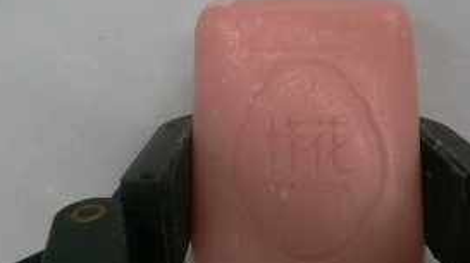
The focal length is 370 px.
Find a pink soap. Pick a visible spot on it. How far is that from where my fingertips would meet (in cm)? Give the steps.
Where the fingertips would meet: at (298, 152), depth ≈ 11.2 cm
Pink soap: at (309, 241), depth ≈ 7.3 cm
Ahead = object depth - fingertip depth = 7.3 - 11.2 = -3.9 cm
Right of the fingertips ≈ -0.1 cm
Down from the fingertips ≈ 1.5 cm
Distance = √(ahead² + right² + down²) = √((-3.9)² + (-0.1)² + 1.5²) = 4.2 cm
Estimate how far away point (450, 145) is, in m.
0.077
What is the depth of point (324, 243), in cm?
7.3
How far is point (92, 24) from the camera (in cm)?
11.4
